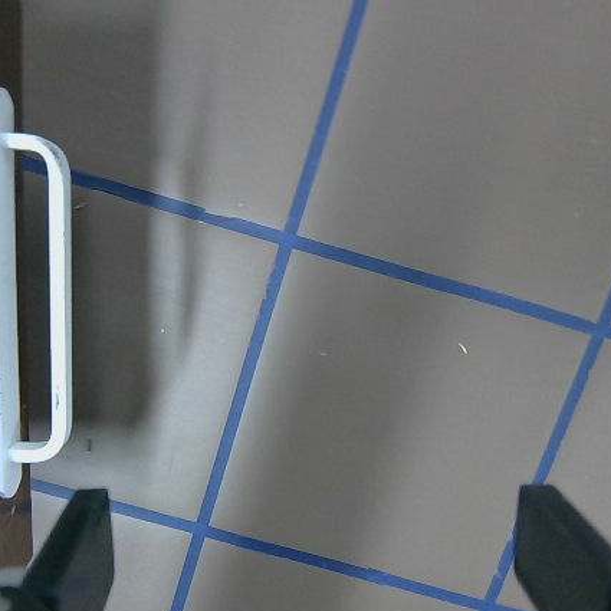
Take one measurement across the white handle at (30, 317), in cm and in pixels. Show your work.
True size: about 16.3 cm
Endpoints: (27, 133), (33, 461)
Size in pixels = sqrt((33 - 27)^2 + (461 - 133)^2) = 328 px
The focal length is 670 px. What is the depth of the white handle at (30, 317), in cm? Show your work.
Depth = focal length * true size / size in pixels = 670 * 16.3 / 328 = 33.3 cm
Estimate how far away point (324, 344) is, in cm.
49.7
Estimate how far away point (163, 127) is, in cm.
46.8
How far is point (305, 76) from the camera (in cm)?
45.8
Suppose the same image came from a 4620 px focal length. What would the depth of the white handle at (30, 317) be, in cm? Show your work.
Depth = focal length * true size / size in pixels = 4620 * 16.3 / 328 = 229.6 cm
